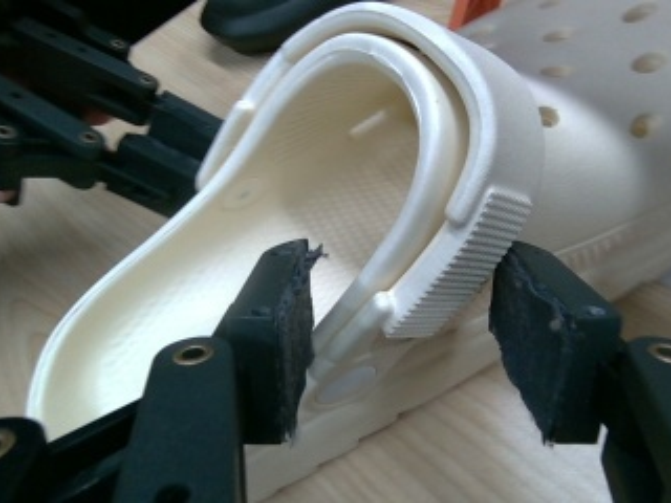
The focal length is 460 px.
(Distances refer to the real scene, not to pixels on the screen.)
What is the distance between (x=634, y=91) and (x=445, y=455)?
0.123 m

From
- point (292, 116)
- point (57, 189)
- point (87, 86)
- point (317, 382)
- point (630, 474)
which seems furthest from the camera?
point (57, 189)

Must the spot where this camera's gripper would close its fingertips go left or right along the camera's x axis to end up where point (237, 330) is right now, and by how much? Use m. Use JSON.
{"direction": "left", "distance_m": 0.032}

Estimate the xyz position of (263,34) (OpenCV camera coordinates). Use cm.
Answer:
(-4.4, -13.4, 28.3)

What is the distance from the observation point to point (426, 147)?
3.28 inches

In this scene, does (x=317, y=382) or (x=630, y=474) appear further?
(x=317, y=382)

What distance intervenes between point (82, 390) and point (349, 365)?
81 millimetres

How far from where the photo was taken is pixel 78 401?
0.129m

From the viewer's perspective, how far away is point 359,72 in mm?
107

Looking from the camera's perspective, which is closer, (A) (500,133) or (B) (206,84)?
(A) (500,133)

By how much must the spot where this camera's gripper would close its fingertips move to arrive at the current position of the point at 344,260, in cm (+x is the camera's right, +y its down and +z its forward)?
(-1.3, -0.4, 2.9)

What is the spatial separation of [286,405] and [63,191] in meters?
0.259

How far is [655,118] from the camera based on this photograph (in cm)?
11.5

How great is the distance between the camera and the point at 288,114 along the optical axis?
0.395ft

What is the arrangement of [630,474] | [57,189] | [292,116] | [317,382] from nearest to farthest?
1. [630,474]
2. [317,382]
3. [292,116]
4. [57,189]

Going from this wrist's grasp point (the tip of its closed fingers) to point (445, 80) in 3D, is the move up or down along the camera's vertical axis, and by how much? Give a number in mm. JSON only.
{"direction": "up", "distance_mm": 40}

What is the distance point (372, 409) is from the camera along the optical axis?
0.145 metres

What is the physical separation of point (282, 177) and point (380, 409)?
8.1 cm

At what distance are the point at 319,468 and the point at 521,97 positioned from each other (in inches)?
5.20

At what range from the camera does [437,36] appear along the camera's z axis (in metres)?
0.087

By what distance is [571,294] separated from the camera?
0.074 metres

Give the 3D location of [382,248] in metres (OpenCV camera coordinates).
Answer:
(0.009, -0.001, 0.089)

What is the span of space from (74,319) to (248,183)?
2.47 inches

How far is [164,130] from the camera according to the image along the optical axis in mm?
175

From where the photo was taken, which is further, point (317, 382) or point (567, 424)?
point (317, 382)

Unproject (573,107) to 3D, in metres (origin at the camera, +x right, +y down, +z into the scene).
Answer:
(0.063, -0.038, 0.117)

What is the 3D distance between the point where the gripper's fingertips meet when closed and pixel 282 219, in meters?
0.054
